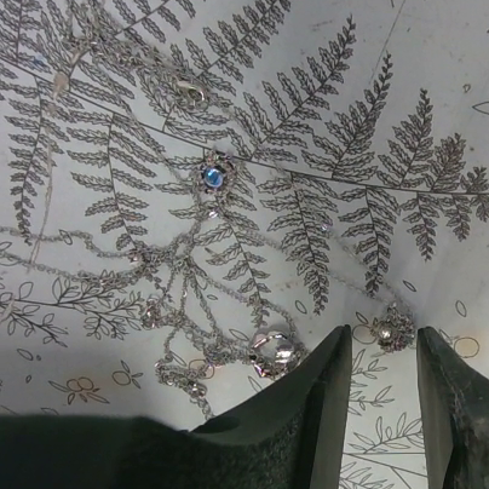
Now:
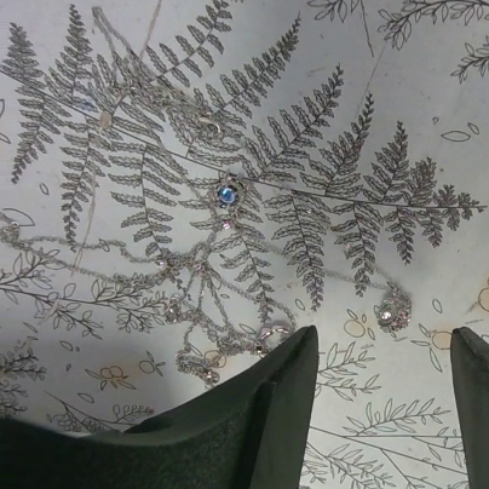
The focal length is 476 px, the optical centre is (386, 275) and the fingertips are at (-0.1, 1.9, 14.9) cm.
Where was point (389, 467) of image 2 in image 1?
[400, 487]
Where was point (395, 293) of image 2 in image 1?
[412, 294]
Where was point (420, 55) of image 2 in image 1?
[451, 5]
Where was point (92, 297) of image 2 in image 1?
[54, 298]
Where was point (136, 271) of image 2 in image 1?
[105, 268]
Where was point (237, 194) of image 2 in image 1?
[226, 176]
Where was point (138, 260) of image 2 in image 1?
[107, 255]
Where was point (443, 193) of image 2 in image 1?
[473, 176]
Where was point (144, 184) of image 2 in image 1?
[112, 163]
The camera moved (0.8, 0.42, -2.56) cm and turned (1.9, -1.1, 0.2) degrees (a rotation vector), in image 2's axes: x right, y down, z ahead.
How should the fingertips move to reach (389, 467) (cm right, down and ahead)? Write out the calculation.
Match in image 1: (400, 487)
Lens distortion: small
Without the rotation = (400, 487) rotated by (-1.9, 1.1, -0.2) degrees = (410, 506)
Shift in y = 506 - 467 = 39 px
Pixels from centre = 506 - 275 = 231 px
Depth = (focal length · move down - pixels from centre · move ahead) / shift = (476 · 0.42 - 231 · (-2.56)) / 39 = (199.92 - (-591.36)) / 39 = 791.28 / 39 = 20.3 cm
Right of the camera = (x - centre x) · depth / focal length = (389 - 386) · 20.3 / 476 = 0.1 cm
Down from the camera = (y - centre y) · depth / focal length = (467 - 275) · 20.3 / 476 = 8.2 cm
From the fingertips = (right, down, depth) - fingertips = (0.1, 8.2, 20.3) - (-0.1, 1.9, 14.9) = (0.2, 6.3, 5.4) cm
Between the fingers? no
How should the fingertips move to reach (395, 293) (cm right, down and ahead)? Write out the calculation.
Match in image 1: (412, 294)
Lens distortion: small
Without the rotation = (412, 294) rotated by (-1.9, 1.1, -0.2) degrees = (421, 310)
Shift in x = 421 - 395 = 26 px
Pixels from centre = 421 - 386 = 35 px
Depth = (focal length · move right - pixels from centre · move ahead) / shift = (476 · 0.8 - 35 · (-2.56)) / 26 = (380.8 - (-89.6)) / 26 = 470.4 / 26 = 18.1 cm
Right of the camera = (x - centre x) · depth / focal length = (395 - 386) · 18.1 / 476 = 0.3 cm
Down from the camera = (y - centre y) · depth / focal length = (293 - 275) · 18.1 / 476 = 0.7 cm
From the fingertips = (right, down, depth) - fingertips = (0.3, 0.7, 18.1) - (-0.1, 1.9, 14.9) = (0.4, -1.2, 3.2) cm
Between the fingers? no
